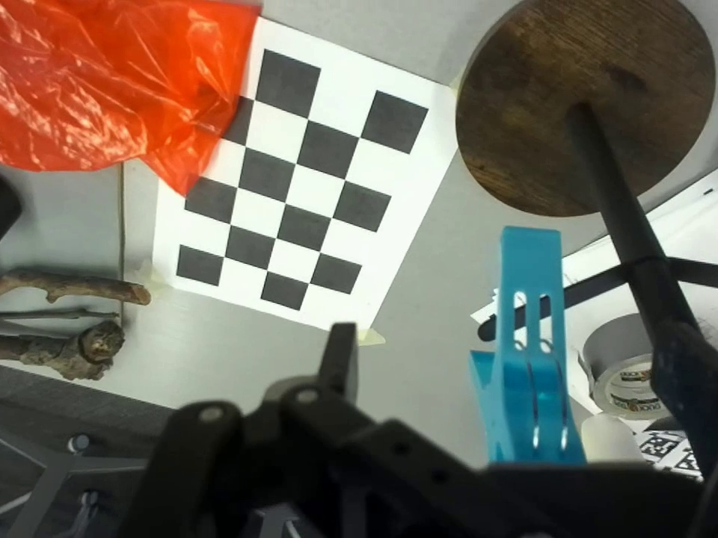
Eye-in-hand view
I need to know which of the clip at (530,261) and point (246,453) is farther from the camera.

the clip at (530,261)

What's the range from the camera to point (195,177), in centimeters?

44.3 centimeters

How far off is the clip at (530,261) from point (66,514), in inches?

114.5 inches

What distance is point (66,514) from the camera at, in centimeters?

252.5 centimeters

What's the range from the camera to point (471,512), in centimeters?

7.5 centimeters

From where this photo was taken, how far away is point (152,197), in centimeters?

47.7 centimeters

